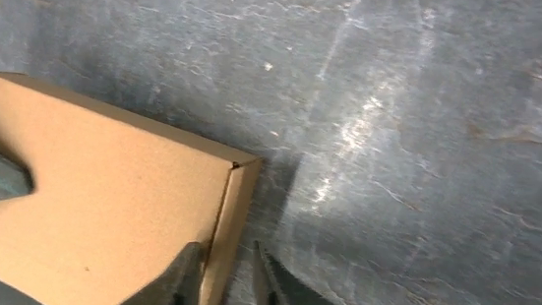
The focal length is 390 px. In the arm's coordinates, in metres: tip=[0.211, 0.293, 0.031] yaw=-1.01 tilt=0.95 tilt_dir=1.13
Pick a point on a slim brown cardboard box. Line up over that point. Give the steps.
Slim brown cardboard box: pixel (131, 186)
Going straight down, the gripper lands at: (225, 251)
Offset right in the image ≈ -0.038 m
Offset up in the image ≈ 0.025 m
Image right, in the arm's axes = (cos(yaw), sin(yaw)) = (cos(-1.01), sin(-1.01)) = (0.532, -0.847)
Image up, in the arm's axes = (-sin(yaw), cos(yaw)) = (0.847, 0.532)
Move = offset right × image right + offset up × image up = -0.038 × (0.532, -0.847) + 0.025 × (0.847, 0.532) = (0.001, 0.045) m
Target = tip + move = (0.211, 0.293) + (0.001, 0.045) = (0.212, 0.338) m
Distance to move = √(0.001² + 0.045²) = 0.045 m
Lined up to begin with (within 0.02 m)? 0.045 ≥ 0.02, so no
